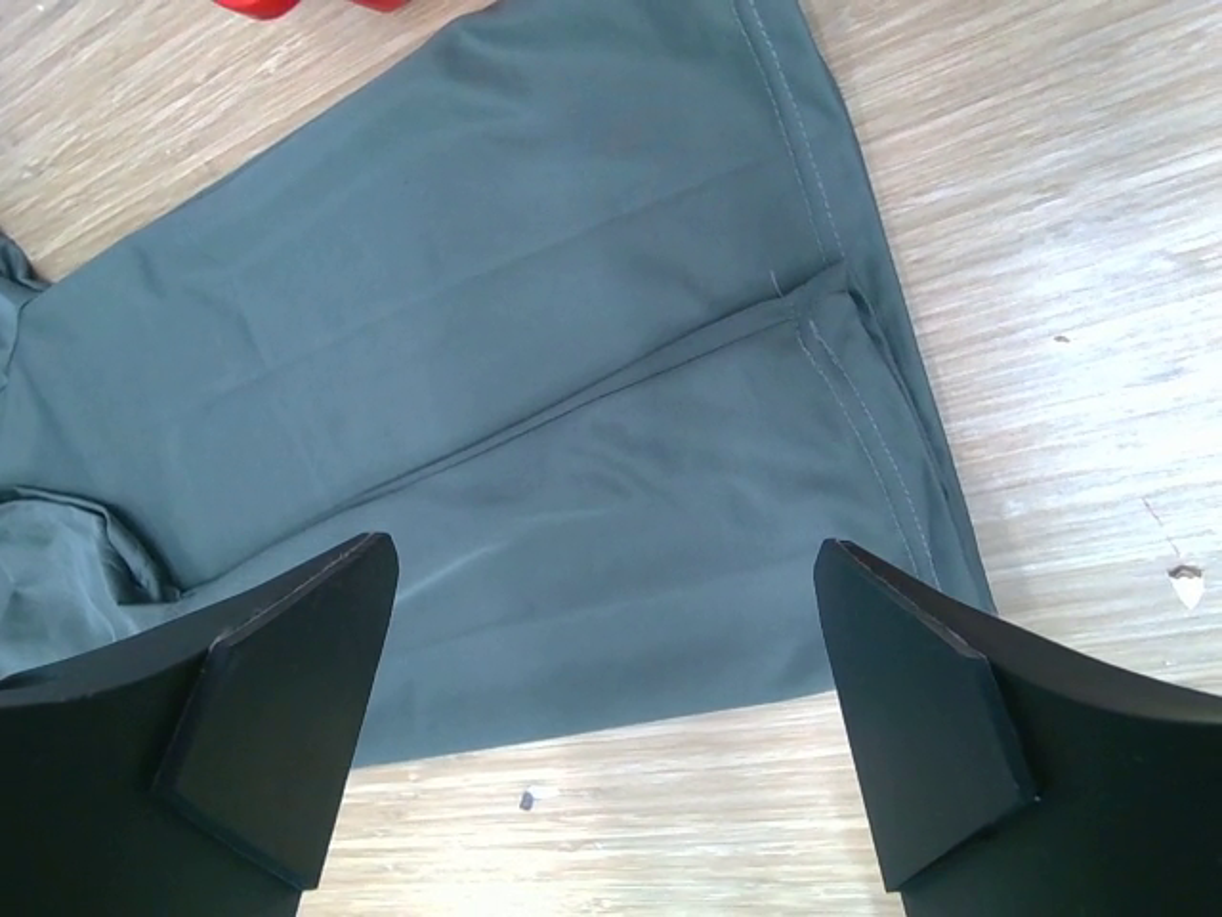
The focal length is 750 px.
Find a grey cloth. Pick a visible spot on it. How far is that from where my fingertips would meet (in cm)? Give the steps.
Where the fingertips would meet: pixel (599, 548), depth ≈ 14.9 cm
Grey cloth: pixel (548, 316), depth ≈ 29.3 cm
Forward = object depth - fingertip depth = 29.3 - 14.9 = 14.4 cm
Right of the fingertips ≈ -2.3 cm
Down from the fingertips ≈ -7.3 cm
Distance = sqrt(forward^2 + right^2 + down^2) = sqrt(14.4^2 + (-2.3)^2 + (-7.3)^2) = 16.3 cm
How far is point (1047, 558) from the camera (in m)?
0.254
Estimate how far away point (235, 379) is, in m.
0.354
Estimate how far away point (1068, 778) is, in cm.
6.6
